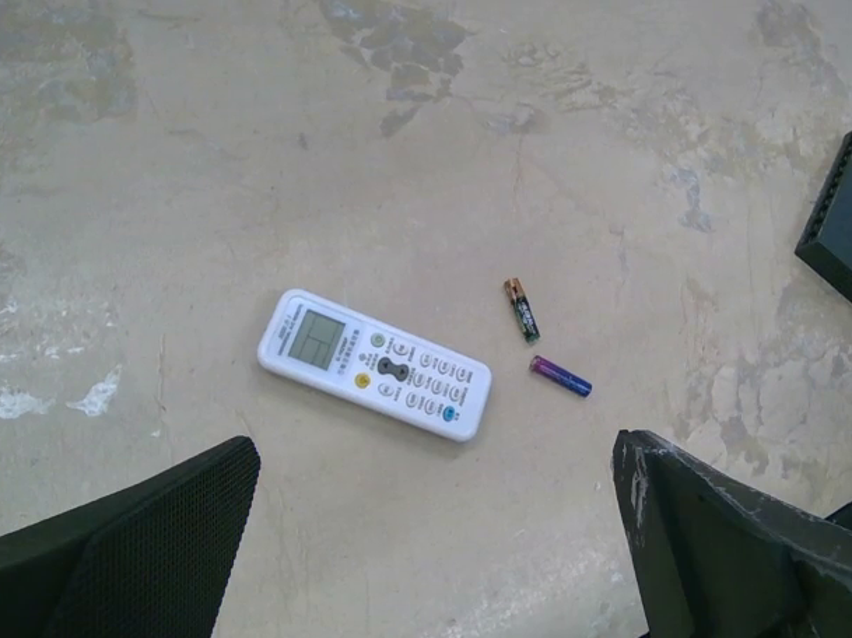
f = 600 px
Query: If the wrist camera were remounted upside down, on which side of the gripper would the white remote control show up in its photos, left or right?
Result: right
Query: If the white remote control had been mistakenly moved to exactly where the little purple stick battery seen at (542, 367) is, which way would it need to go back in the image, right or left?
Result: left
